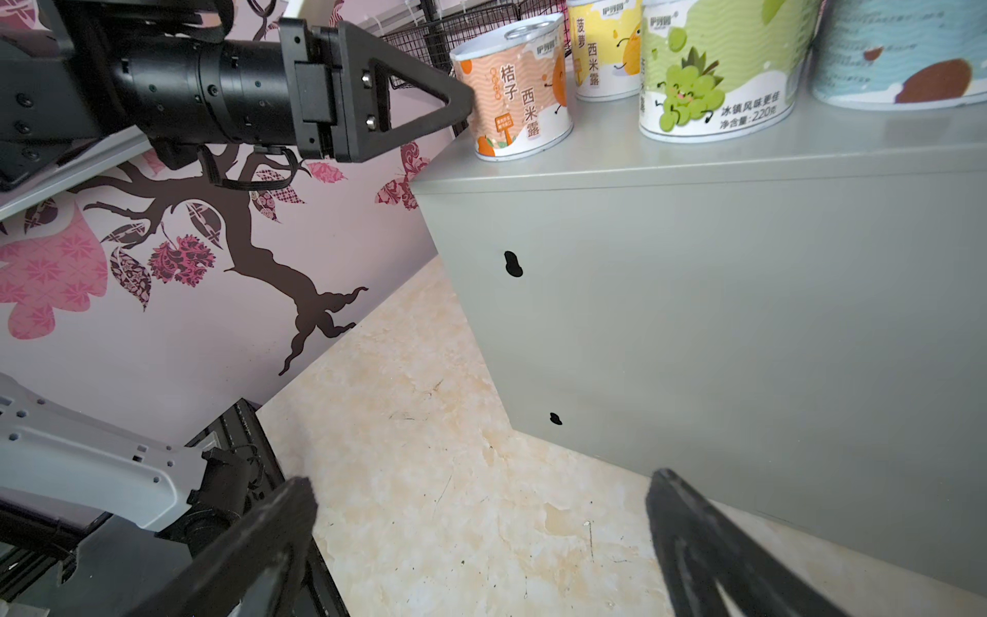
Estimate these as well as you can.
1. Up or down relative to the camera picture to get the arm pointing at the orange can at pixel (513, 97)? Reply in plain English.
Up.
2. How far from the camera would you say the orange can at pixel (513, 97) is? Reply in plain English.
That's 21.0 centimetres.
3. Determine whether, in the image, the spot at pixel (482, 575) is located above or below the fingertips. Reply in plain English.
In the image, the spot at pixel (482, 575) is below the fingertips.
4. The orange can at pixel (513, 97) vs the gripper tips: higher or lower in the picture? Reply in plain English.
In the picture, the orange can at pixel (513, 97) appears higher than the gripper tips.
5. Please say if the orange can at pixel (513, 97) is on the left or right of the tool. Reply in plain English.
The orange can at pixel (513, 97)? right.
